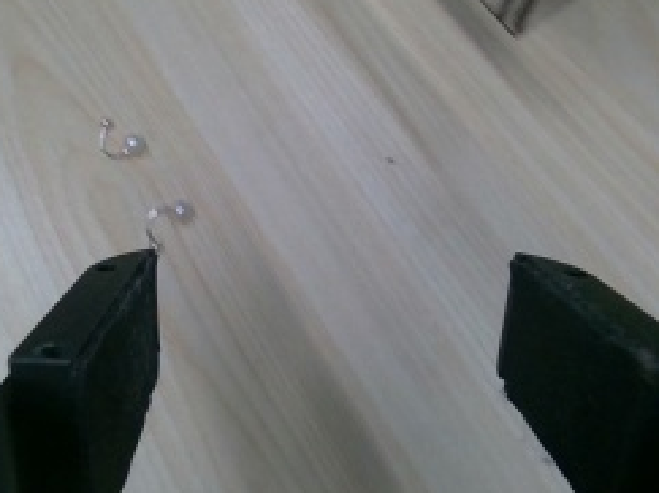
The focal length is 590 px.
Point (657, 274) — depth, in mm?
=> 181
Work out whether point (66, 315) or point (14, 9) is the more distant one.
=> point (14, 9)
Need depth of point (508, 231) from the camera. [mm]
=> 180
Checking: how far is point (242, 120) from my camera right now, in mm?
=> 180
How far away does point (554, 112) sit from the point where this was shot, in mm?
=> 193
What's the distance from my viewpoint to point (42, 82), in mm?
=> 176
